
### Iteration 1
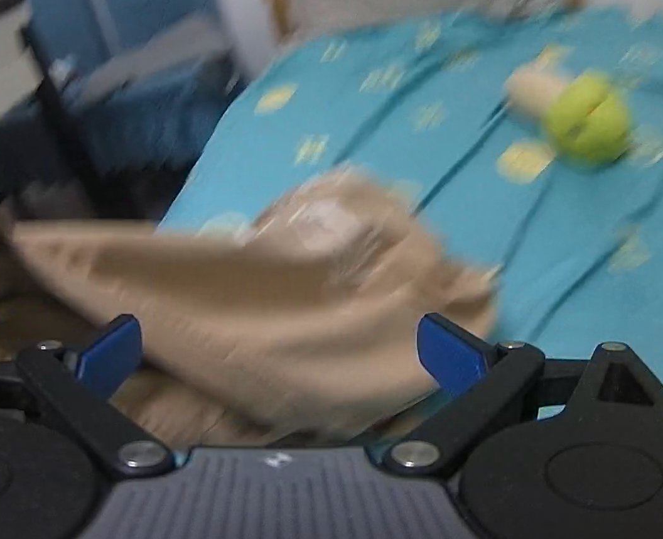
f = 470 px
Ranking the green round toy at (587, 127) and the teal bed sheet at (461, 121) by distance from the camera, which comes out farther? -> the teal bed sheet
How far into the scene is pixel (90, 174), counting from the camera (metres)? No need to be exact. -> 0.87 m
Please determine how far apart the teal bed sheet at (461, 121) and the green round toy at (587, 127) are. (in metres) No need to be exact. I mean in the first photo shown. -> 0.18 m

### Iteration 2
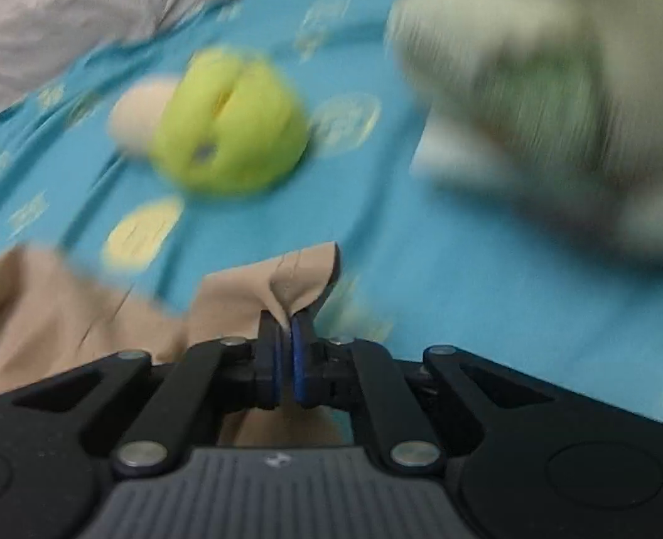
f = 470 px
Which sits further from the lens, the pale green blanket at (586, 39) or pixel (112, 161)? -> pixel (112, 161)
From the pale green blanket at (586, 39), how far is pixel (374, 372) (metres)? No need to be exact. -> 0.12 m
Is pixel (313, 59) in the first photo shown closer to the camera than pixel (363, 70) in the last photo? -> no
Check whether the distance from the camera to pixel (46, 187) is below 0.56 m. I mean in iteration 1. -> no

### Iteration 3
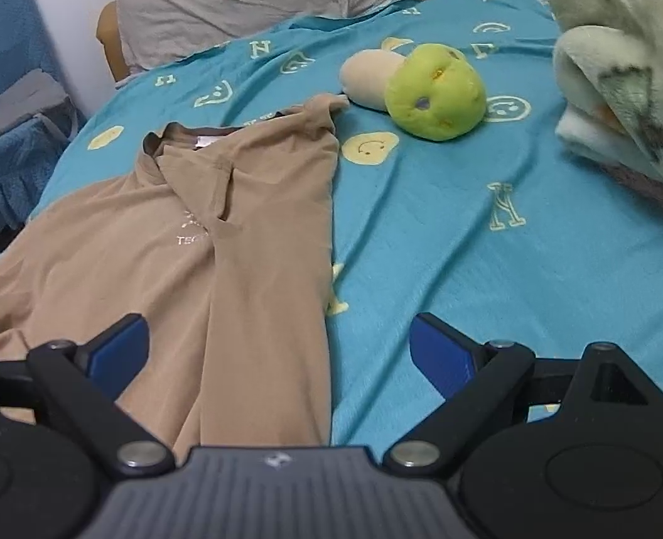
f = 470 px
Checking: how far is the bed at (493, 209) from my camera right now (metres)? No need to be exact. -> 0.40 m
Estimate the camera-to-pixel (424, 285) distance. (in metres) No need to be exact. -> 0.33 m
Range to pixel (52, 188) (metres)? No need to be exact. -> 0.62 m

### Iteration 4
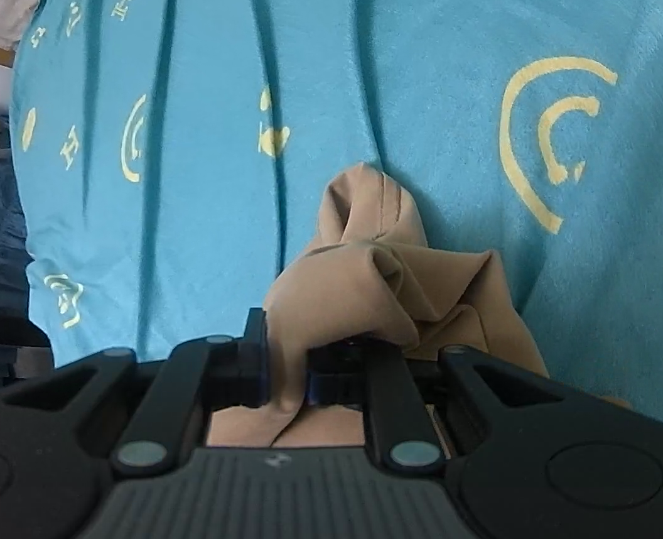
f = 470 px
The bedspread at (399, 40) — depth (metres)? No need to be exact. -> 0.22 m
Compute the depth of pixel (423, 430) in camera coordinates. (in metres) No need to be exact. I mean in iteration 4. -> 0.07 m
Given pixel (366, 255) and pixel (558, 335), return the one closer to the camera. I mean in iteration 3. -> pixel (558, 335)
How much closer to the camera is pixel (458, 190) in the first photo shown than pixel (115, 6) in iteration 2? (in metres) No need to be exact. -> 0.17 m
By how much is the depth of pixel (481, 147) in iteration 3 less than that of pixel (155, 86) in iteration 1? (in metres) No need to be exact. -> 0.50 m
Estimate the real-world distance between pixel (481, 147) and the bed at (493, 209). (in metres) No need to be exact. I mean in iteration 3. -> 0.11 m
